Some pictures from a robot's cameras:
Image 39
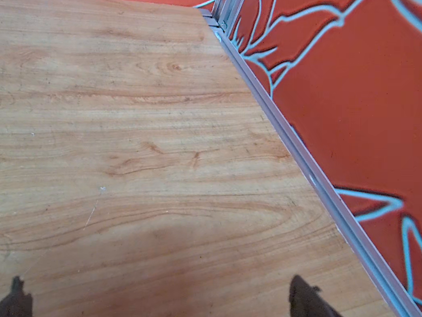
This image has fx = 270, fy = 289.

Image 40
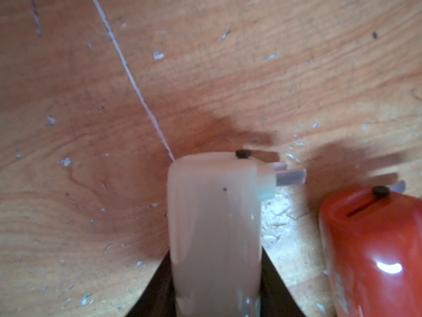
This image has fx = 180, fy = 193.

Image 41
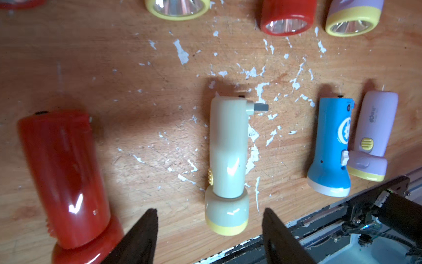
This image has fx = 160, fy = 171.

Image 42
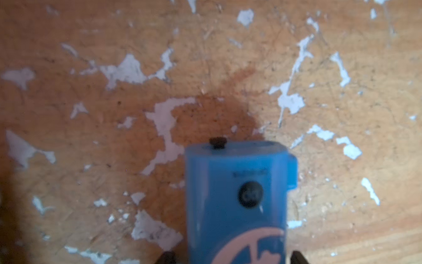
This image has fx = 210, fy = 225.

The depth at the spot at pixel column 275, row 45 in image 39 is 425 mm.
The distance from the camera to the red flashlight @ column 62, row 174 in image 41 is 108 mm.
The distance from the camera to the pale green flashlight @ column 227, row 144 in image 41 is 150 mm.
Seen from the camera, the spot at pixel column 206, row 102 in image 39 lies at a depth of 300 mm.
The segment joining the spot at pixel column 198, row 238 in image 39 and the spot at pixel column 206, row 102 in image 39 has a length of 149 mm.
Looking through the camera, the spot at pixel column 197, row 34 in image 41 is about 145 mm away.
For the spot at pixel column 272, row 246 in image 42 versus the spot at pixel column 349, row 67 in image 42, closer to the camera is the spot at pixel column 272, row 246 in image 42.
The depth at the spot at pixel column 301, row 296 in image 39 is 97 mm.
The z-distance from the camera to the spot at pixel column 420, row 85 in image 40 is 81 mm.
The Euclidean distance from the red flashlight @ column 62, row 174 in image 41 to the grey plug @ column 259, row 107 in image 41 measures 156 mm.
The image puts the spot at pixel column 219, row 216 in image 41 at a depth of 160 mm.
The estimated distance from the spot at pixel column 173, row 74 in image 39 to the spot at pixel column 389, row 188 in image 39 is 249 mm.
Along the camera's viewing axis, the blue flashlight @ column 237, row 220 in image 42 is 62 mm out.
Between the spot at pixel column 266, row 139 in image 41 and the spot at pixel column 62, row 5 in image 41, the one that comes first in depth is the spot at pixel column 62, row 5 in image 41.
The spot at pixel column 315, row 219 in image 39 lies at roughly 253 mm from the camera.
